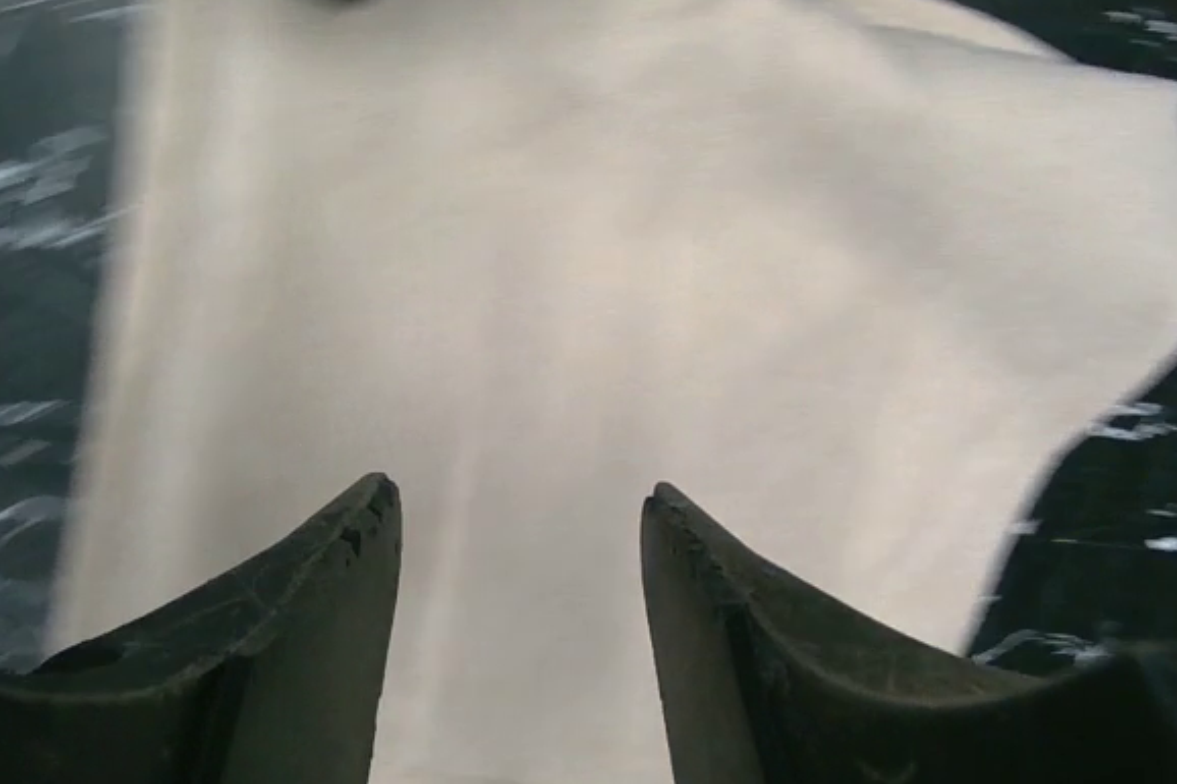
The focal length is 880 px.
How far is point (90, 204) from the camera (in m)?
0.192
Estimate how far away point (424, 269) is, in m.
0.210
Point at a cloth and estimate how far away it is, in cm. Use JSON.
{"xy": [607, 218], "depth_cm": 21.0}
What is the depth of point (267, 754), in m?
0.076
